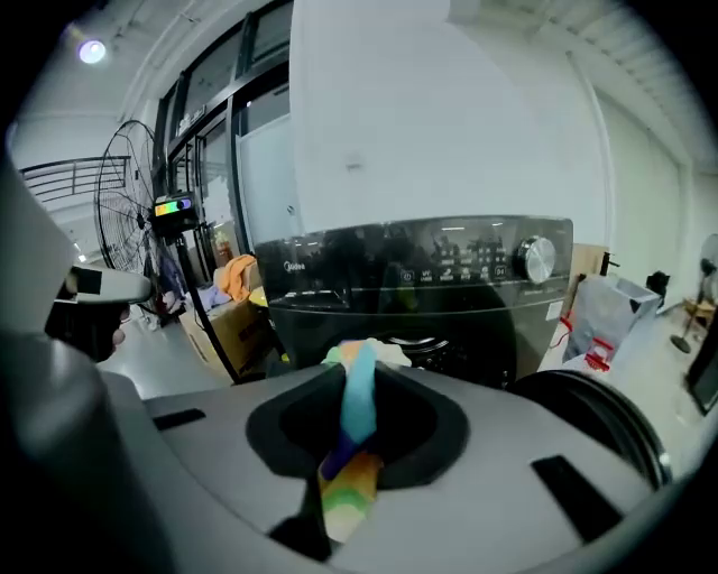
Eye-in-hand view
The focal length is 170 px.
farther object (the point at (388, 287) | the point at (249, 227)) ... The point at (249, 227).
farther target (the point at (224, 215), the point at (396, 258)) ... The point at (224, 215).
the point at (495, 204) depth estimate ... 29 inches.
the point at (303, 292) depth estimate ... 11 inches.
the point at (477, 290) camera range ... 8 inches.
